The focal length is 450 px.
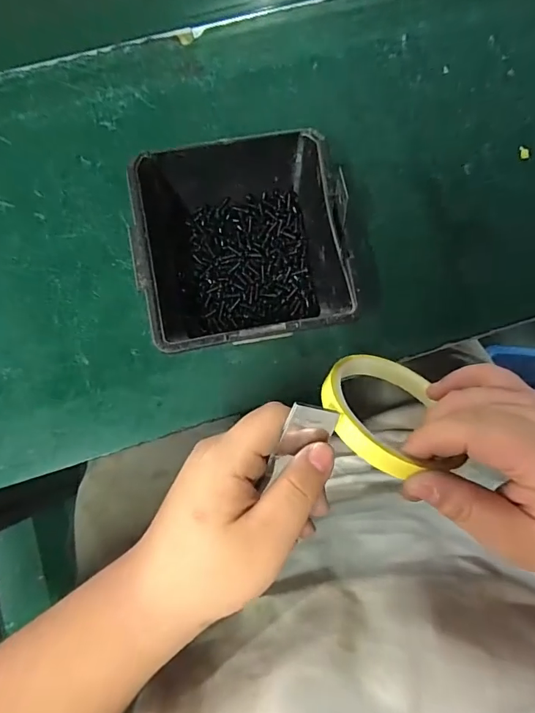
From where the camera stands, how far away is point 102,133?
0.33m

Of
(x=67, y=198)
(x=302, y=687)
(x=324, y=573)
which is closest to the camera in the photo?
(x=302, y=687)

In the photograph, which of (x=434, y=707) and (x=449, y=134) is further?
(x=449, y=134)

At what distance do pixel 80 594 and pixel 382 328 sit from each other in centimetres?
24.8

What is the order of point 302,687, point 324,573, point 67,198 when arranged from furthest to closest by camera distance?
point 67,198 > point 324,573 > point 302,687

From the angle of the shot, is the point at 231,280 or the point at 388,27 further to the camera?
the point at 388,27

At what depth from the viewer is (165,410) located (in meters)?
0.30

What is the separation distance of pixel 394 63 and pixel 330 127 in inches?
2.98

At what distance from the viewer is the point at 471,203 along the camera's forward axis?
33.8cm

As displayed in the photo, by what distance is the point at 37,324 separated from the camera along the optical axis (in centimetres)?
30.6

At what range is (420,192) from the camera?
1.091 ft

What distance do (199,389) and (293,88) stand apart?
237mm

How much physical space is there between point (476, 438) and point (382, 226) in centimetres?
18.2

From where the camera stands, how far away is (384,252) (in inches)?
12.88

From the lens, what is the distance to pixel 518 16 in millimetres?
356

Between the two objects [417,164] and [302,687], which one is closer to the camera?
[302,687]

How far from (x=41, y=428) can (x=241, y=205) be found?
7.90 inches

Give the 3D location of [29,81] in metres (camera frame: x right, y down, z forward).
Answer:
(-0.174, -0.201, 0.329)

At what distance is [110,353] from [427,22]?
35.0 centimetres

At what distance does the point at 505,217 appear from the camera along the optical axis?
0.34 m

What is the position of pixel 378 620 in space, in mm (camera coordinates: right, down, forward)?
(61, 145, 246)

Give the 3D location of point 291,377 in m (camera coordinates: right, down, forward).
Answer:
(0.017, 0.015, 0.312)

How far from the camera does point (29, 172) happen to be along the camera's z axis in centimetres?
31.9
